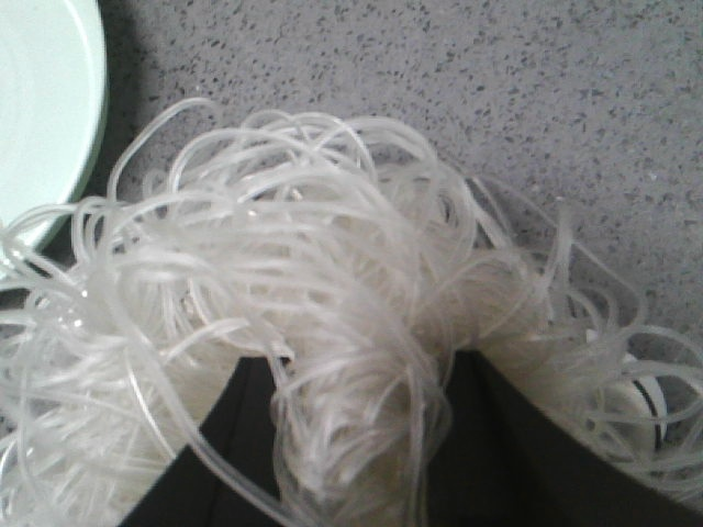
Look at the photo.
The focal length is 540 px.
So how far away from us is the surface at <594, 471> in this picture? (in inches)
3 in.
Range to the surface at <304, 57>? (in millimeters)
202 mm.
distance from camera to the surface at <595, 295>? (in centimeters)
19 cm.
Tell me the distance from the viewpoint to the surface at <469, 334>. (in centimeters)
13 cm.
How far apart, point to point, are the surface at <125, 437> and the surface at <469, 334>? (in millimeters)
82 mm.
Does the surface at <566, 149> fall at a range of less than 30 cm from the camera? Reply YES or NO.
YES.
